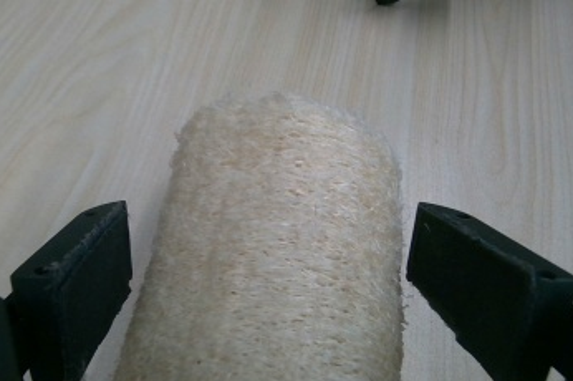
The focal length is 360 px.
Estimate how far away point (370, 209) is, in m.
0.076
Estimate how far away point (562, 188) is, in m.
0.141
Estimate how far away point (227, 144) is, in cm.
8.0
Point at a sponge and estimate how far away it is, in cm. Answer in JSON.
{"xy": [265, 318], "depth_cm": 6.1}
